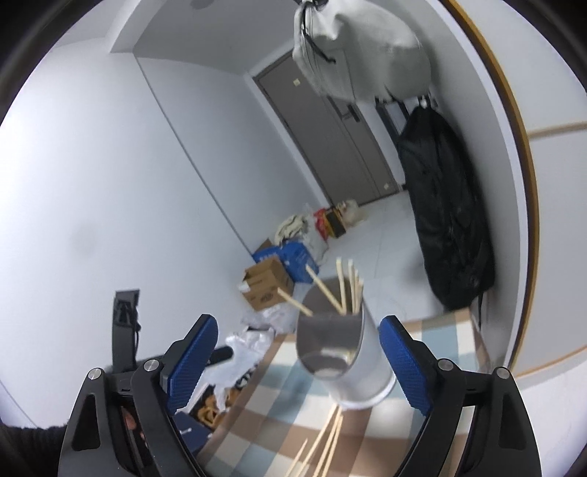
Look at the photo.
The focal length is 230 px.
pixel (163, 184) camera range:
3.7 feet
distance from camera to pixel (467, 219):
1.1 feet
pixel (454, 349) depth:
0.9 feet
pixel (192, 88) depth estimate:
4.6 feet
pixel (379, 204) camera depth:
7.5 feet
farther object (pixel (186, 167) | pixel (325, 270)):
pixel (325, 270)
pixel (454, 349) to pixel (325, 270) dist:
4.6 feet
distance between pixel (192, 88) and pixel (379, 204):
7.2 feet
